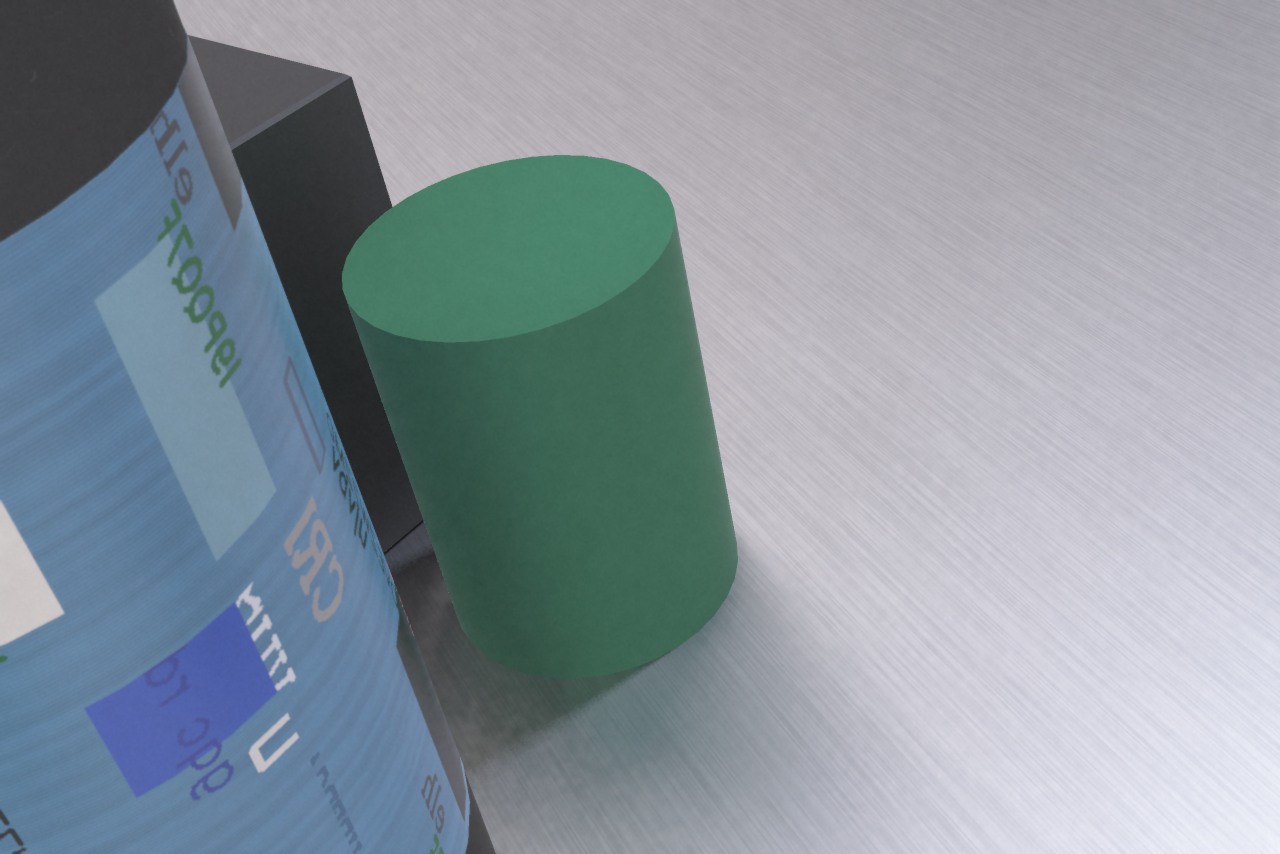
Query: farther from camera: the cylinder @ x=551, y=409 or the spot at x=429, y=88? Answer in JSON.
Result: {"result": "spot at x=429, y=88"}
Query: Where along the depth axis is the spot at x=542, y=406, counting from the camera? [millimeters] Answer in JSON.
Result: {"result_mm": 246}
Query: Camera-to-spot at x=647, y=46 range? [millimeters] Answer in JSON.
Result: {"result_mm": 485}
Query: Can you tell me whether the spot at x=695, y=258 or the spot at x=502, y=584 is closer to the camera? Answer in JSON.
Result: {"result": "spot at x=502, y=584"}
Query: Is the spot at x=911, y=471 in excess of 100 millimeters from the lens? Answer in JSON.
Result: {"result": true}
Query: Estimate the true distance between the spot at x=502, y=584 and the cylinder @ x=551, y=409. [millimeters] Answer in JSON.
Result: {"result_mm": 41}
